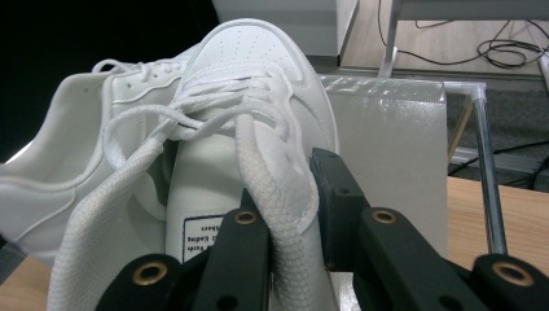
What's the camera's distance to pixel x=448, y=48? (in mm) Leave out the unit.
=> 1655
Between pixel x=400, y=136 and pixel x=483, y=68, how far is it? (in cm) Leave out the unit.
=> 164.7
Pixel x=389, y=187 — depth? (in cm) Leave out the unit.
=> 22.4
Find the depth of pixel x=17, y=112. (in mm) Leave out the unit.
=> 1023
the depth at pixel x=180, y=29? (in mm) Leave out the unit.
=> 1267
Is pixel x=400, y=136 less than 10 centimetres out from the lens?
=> No.
